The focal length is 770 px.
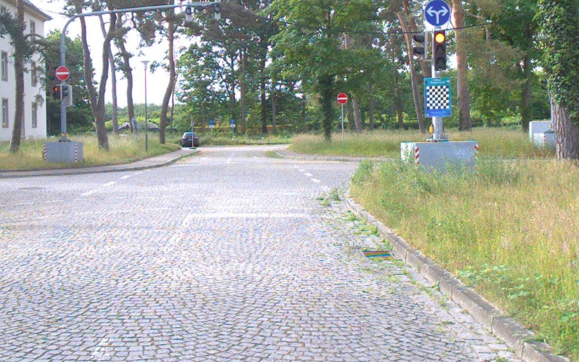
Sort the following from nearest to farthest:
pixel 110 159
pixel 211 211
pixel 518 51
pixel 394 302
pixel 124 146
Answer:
pixel 394 302, pixel 211 211, pixel 110 159, pixel 124 146, pixel 518 51

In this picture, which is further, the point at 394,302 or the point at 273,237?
the point at 273,237

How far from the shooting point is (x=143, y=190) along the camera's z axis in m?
20.3

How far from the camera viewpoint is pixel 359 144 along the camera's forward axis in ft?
137

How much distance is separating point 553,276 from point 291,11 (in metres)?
40.4

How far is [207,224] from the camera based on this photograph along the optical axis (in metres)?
12.5

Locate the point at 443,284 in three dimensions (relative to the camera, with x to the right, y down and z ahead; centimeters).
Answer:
(161, 103, 816)

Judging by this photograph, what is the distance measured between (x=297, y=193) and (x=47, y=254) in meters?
8.92

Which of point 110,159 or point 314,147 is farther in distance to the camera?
point 314,147

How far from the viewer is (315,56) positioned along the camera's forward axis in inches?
1757

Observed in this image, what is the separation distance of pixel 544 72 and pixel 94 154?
87.8 feet

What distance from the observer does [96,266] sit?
8.66 meters

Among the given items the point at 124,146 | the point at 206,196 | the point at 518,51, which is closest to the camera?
the point at 206,196

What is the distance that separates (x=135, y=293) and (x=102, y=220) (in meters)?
6.64

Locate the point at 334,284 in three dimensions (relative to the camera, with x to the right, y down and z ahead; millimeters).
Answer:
(455, 988, 7846)

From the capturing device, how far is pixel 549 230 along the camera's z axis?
7.11 m

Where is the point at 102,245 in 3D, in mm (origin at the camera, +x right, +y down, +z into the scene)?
(-2531, 826, 10466)

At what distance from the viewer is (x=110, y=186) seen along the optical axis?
864 inches

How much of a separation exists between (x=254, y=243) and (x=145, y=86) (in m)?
37.2

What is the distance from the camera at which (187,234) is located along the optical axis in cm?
1128

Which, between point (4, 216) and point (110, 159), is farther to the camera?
point (110, 159)

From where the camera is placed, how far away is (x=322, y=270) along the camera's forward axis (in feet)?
27.7

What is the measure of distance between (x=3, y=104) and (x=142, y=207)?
48565 millimetres
